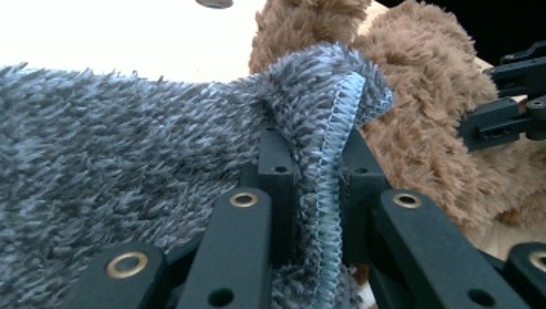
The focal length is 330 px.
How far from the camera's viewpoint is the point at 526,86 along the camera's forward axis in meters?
0.204

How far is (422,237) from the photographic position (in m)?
0.062

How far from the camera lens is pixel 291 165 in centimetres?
8.6

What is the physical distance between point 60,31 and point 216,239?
36.2cm

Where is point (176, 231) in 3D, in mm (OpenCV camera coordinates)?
(-32, 26, 111)

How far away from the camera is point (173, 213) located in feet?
0.372

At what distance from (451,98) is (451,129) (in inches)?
0.67

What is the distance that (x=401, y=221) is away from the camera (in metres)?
0.066

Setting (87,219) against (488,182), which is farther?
(488,182)

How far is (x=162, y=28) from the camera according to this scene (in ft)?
1.205

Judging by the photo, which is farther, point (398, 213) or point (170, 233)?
point (170, 233)

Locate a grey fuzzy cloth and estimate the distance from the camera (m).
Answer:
(117, 173), 0.112 m

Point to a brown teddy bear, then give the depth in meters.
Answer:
[438, 126], 0.177 meters

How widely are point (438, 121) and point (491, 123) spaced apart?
3.5 centimetres

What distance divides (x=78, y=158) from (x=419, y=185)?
155mm

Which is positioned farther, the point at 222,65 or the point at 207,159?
the point at 222,65

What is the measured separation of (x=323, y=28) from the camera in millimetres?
172

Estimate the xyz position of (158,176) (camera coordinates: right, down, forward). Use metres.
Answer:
(-0.039, 0.008, 0.114)

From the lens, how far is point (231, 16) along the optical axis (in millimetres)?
411
